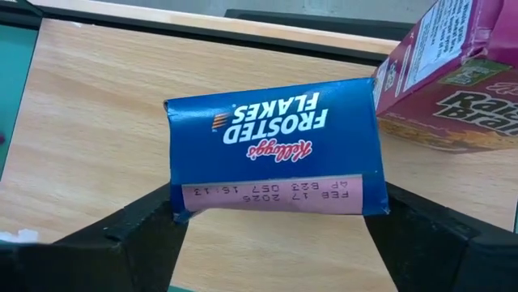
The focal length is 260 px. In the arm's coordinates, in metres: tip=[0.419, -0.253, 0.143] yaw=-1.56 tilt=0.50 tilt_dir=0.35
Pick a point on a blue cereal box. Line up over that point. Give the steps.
Blue cereal box: at (273, 154)
Spot straight below the gripper: (282, 191)
Gap right in the image ≈ 0.001 m
Gap up in the image ≈ 0.012 m
Image right, in the arm's axes = (cos(yaw), sin(yaw)) = (cos(-1.56), sin(-1.56)) = (0.011, -1.000)
Image up, in the arm's axes = (-sin(yaw), cos(yaw)) = (1.000, 0.011)
Move = gap right × image right + gap up × image up = 0.001 × (0.011, -1.000) + 0.012 × (1.000, 0.011) = (0.012, -0.001) m
Target = tip + move = (0.419, -0.253) + (0.012, -0.001) = (0.431, -0.254) m
Distance to move = √(0.012² + (-0.001)²) = 0.012 m
Lined up before moving (within 0.02 m)? 0.012 < 0.02, so yes
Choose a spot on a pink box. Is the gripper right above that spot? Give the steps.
Pink box: at (453, 81)
Spot straight below the gripper: (282, 191)
Gap right in the image ≈ 0.063 m
Gap up in the image ≈ 0.040 m
Image right, in the arm's axes = (cos(yaw), sin(yaw)) = (cos(-1.56), sin(-1.56)) = (0.011, -1.000)
Image up, in the arm's axes = (-sin(yaw), cos(yaw)) = (1.000, 0.011)
Move = gap right × image right + gap up × image up = 0.063 × (0.011, -1.000) + 0.040 × (1.000, 0.011) = (0.041, -0.063) m
Target = tip + move = (0.419, -0.253) + (0.041, -0.063) = (0.460, -0.316) m
Distance to move = √(0.041² + (-0.063)²) = 0.075 m
Lined up (within 0.02 m)? 0.075 ≥ 0.02, so no
